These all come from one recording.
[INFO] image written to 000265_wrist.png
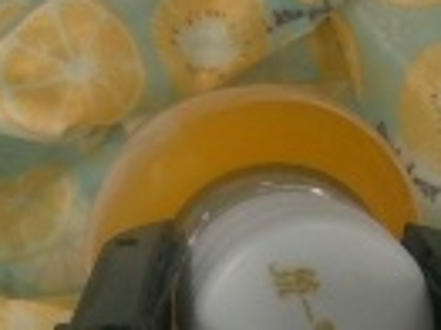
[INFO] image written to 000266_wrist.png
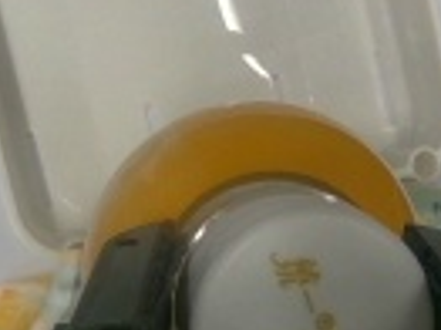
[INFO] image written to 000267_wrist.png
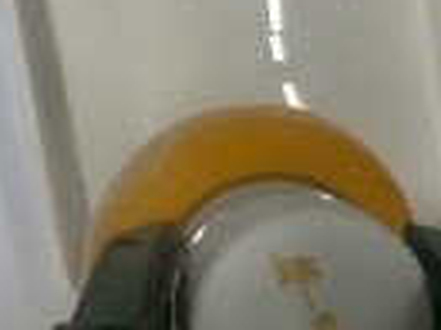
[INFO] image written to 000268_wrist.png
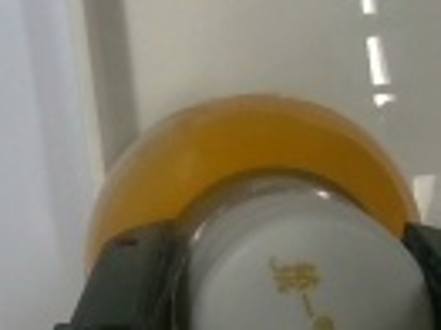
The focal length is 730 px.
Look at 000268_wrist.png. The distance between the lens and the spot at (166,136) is 5 inches.
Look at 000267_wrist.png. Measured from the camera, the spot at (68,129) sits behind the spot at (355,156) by 7 inches.
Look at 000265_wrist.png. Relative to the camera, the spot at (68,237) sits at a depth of 11 inches.
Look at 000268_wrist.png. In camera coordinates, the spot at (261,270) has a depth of 3 inches.
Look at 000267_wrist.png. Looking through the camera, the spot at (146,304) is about 3 inches away.
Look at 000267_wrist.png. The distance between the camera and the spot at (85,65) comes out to 13 inches.
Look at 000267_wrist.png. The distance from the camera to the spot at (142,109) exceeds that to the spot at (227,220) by 9 inches.
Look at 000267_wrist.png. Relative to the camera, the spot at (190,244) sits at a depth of 4 inches.
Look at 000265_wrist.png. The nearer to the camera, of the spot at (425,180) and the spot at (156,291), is the spot at (156,291).
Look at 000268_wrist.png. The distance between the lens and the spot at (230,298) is 3 inches.
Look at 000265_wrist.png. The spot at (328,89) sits 12 inches from the camera.
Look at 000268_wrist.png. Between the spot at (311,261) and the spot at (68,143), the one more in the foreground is the spot at (311,261).
